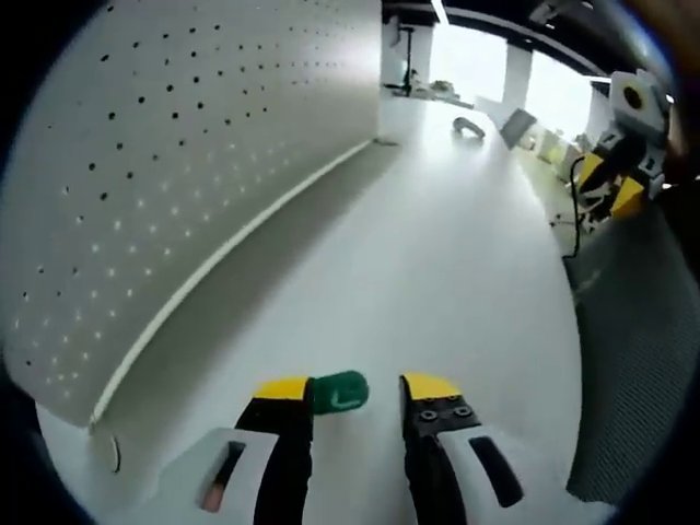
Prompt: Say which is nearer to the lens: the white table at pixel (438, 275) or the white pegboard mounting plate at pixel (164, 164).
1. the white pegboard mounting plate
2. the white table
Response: 1

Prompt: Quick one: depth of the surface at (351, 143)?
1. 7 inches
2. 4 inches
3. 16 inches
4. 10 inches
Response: 3

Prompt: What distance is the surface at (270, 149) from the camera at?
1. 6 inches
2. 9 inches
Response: 2

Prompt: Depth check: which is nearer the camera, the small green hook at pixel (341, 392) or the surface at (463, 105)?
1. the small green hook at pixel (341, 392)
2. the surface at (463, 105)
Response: 1

